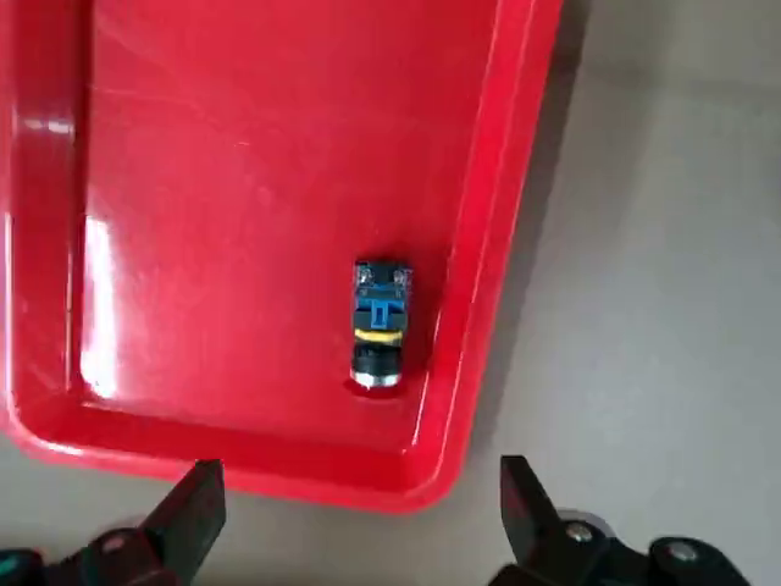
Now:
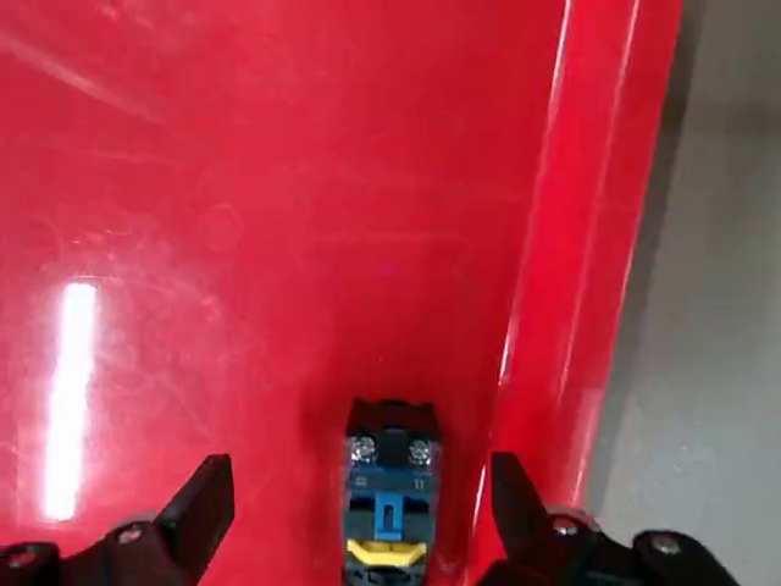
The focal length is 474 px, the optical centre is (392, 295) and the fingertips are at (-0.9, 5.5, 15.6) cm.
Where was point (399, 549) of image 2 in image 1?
[386, 334]
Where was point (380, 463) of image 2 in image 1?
[375, 282]
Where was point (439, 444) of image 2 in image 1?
[411, 273]
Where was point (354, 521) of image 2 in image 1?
[359, 318]
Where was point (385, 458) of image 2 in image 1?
[377, 280]
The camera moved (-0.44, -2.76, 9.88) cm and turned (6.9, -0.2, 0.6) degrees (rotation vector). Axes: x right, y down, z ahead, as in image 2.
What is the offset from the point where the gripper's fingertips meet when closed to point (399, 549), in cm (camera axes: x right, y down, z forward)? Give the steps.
In image 1: (386, 334)
Lens distortion: small
Without the rotation = (386, 334) rotated by (-6.9, 0.2, -0.6) degrees = (388, 392)
Shift in y = 392 - 549 = -157 px
Pixels from centre = 392 - 295 = 97 px
Depth = (focal length · move down - pixels from centre · move ahead) / shift = (474 · (-2.76) - 97 · 9.88) / (-157) = (-1308.24 - 958.36) / (-157) = -2266.6 / (-157) = 14.4 cm
Right of the camera = (x - centre x) · depth / focal length = (399 - 392) · 14.4 / 474 = 0.2 cm
Down from the camera = (y - centre y) · depth / focal length = (549 - 295) · 14.4 / 474 = 7.7 cm
From the fingertips = (right, down, depth) - fingertips = (0.2, 7.7, 14.4) - (-0.9, 5.5, 15.6) = (1.1, 2.2, -1.2) cm
Between the fingers? no
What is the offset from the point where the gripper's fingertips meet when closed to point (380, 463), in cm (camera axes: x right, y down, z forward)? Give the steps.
In image 1: (375, 282)
Lens distortion: small
Without the rotation = (375, 282) rotated by (-6.9, 0.2, -0.6) degrees = (377, 339)
Shift in y = 339 - 463 = -124 px
Pixels from centre = 339 - 295 = 44 px
Depth = (focal length · move down - pixels from centre · move ahead) / shift = (474 · (-2.76) - 44 · 9.88) / (-124) = (-1308.24 - 434.72) / (-124) = -1742.96 / (-124) = 14.1 cm
Right of the camera = (x - centre x) · depth / focal length = (380 - 392) · 14.1 / 474 = -0.4 cm
Down from the camera = (y - centre y) · depth / focal length = (463 - 295) · 14.1 / 474 = 5.0 cm
From the fingertips = (right, down, depth) - fingertips = (-0.4, 5.0, 14.1) - (-0.9, 5.5, 15.6) = (0.5, -0.5, -1.5) cm
Between the fingers? yes
